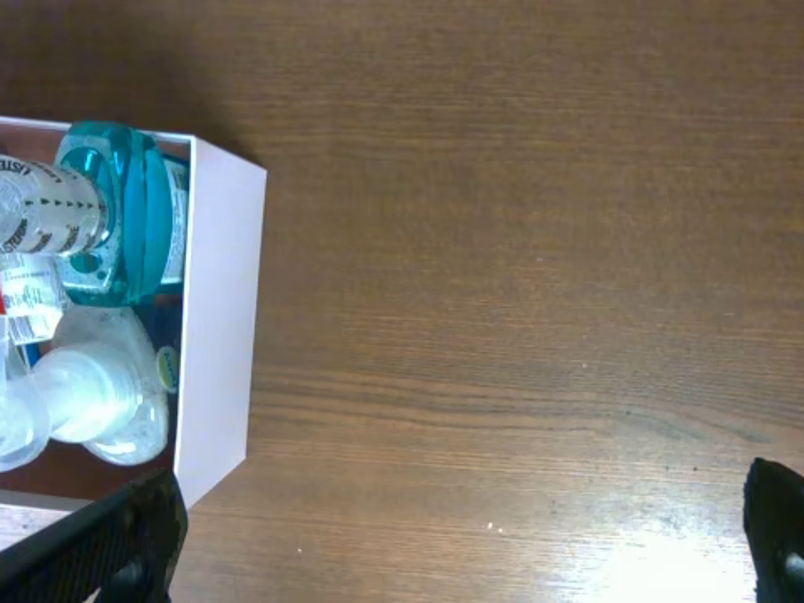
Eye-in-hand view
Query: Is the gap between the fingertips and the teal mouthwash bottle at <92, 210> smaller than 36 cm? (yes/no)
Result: yes
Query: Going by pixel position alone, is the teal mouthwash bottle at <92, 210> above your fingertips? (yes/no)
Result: yes
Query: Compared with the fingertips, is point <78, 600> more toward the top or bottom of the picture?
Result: bottom
